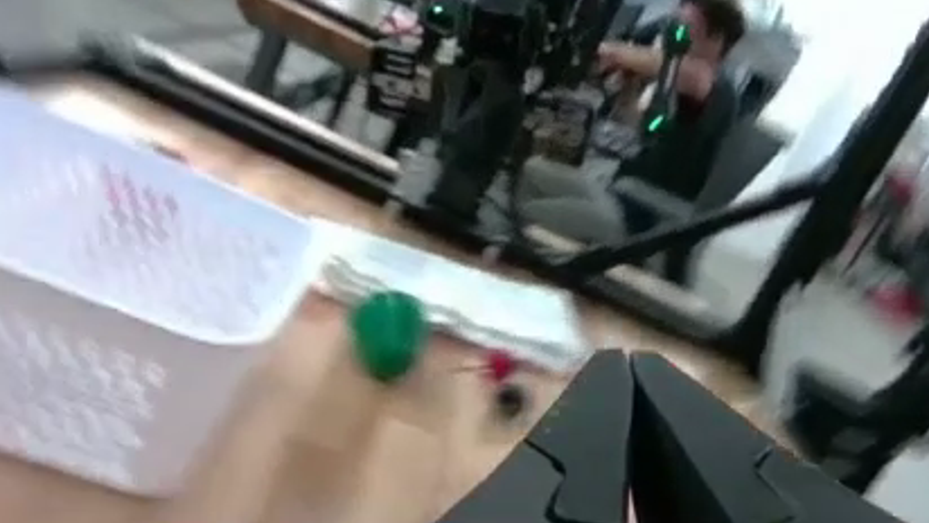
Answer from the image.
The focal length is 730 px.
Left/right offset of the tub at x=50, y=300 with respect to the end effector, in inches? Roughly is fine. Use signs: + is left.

7

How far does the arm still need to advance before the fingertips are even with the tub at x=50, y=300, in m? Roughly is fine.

0.13

